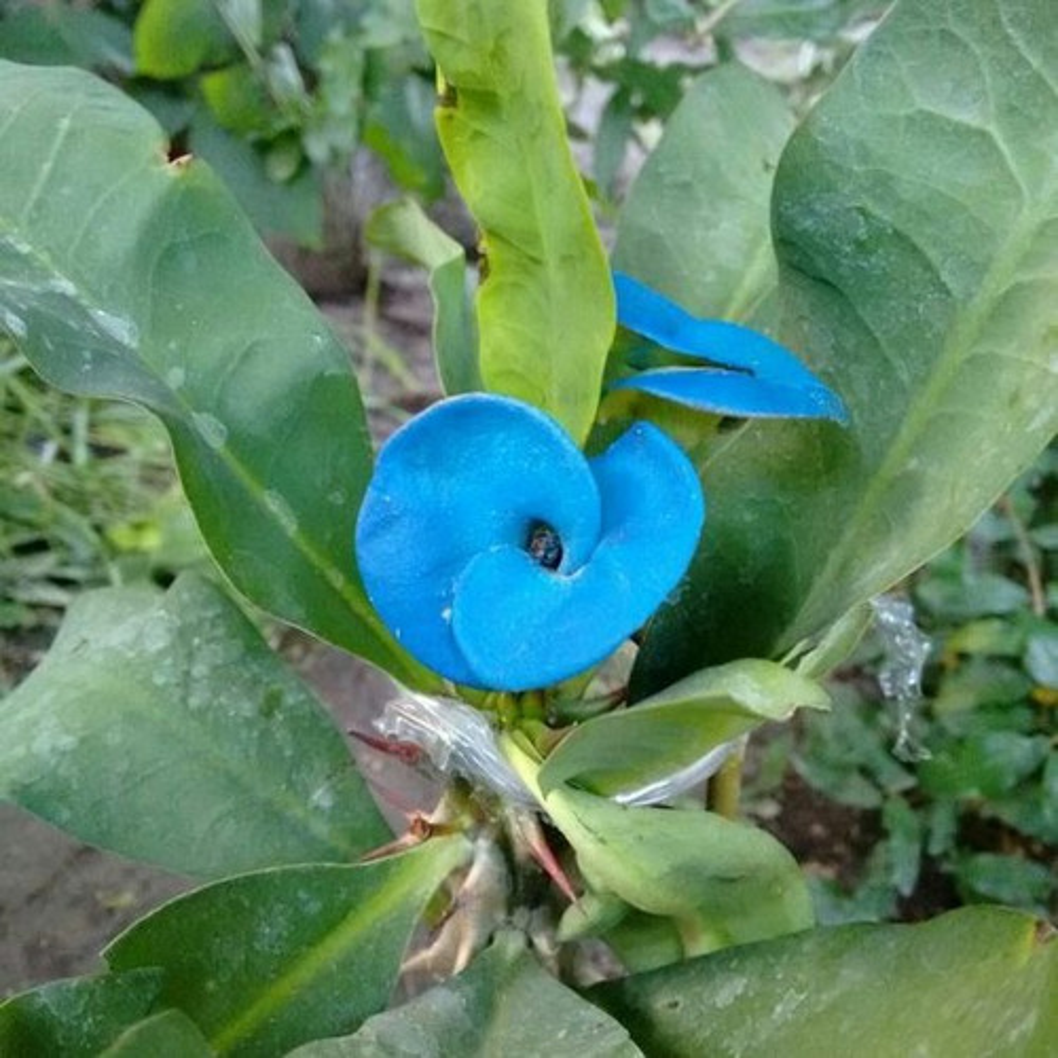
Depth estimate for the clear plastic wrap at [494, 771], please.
11.2 inches.
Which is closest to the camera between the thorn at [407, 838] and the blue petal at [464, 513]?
The blue petal.
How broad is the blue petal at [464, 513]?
1.1 inches.
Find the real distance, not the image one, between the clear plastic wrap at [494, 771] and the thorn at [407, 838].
1.0 inches.
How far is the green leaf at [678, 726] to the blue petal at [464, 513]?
1.4 inches.
